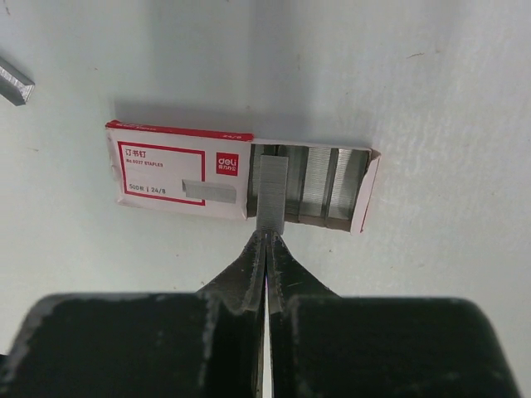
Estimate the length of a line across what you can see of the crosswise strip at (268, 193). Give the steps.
Real span ≈ 1.2 cm
Edges: (258, 193), (285, 195)
Apparent span = √((285 − 258)² + (195 − 193)²) = 27 px
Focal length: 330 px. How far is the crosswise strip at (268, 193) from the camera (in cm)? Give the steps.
Depth = focal length × real span / apparent span = 330 × 1.2 / 27 = 14.7 cm
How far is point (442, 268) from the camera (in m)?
0.161
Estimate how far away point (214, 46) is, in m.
0.135
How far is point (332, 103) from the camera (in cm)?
13.8
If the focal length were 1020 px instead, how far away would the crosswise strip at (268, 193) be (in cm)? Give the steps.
Depth = focal length × real span / apparent span = 1020 × 1.2 / 27 = 45.3 cm
